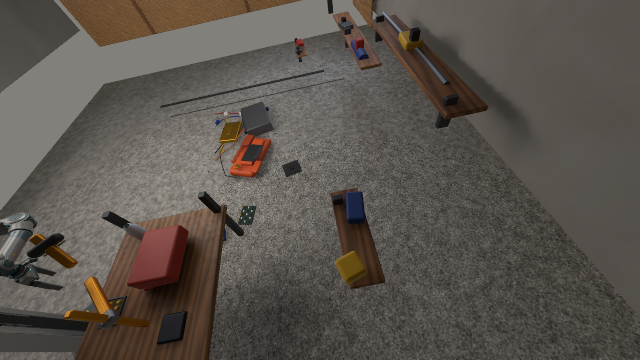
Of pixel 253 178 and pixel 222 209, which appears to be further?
pixel 253 178

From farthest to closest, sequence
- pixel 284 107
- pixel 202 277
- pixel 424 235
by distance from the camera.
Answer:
pixel 284 107 → pixel 424 235 → pixel 202 277

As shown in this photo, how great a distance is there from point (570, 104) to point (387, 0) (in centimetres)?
208.9

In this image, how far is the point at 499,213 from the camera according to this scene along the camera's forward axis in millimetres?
2240

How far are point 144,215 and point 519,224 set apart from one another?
4.147 m

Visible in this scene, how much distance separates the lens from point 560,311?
5.679ft

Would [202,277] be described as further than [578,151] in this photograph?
Yes

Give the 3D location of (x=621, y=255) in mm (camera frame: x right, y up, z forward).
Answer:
(1062, -266, 806)

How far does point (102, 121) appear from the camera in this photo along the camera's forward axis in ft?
14.491

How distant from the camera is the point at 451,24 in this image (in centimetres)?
143.0

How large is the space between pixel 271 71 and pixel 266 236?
355.7 cm

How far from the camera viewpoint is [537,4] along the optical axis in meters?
0.909

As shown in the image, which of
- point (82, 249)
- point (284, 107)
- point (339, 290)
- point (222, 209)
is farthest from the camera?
point (284, 107)

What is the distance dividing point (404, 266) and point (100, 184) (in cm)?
423.5

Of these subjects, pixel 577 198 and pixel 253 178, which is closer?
pixel 577 198

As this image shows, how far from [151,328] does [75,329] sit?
0.974m

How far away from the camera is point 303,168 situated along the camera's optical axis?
2956 millimetres

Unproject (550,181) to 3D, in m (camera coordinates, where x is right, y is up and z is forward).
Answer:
(1.014, -0.007, 1.006)

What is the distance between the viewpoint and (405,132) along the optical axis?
10.075 feet

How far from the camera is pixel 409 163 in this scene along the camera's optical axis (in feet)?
9.044

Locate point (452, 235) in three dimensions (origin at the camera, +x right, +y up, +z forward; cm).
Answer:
(126.3, -52.9, 218.0)

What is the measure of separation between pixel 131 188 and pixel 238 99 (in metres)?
2.188

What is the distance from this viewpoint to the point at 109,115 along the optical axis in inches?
177.79
